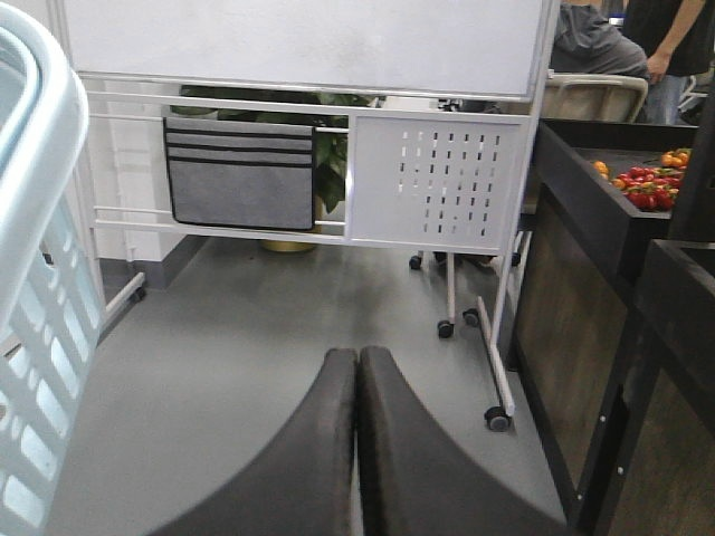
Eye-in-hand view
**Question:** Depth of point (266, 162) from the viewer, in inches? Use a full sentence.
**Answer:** Seen from the camera, point (266, 162) lies at a depth of 58.6 in.

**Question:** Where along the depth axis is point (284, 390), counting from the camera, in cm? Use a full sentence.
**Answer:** Point (284, 390) is at a depth of 160.2 cm.

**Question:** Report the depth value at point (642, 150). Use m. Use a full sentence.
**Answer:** The depth of point (642, 150) is 1.488 m.

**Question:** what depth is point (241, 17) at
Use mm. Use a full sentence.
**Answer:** Point (241, 17) is at a depth of 1365 mm.

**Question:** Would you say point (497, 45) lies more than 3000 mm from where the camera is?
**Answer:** No

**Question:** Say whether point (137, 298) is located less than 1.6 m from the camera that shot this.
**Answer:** No

